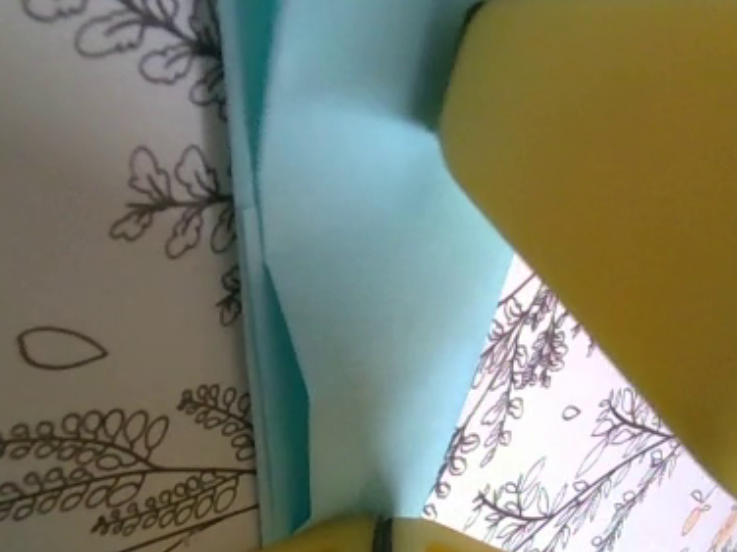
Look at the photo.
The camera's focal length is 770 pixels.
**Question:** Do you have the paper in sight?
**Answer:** yes

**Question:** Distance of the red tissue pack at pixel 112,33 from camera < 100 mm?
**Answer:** red tissue pack not visible

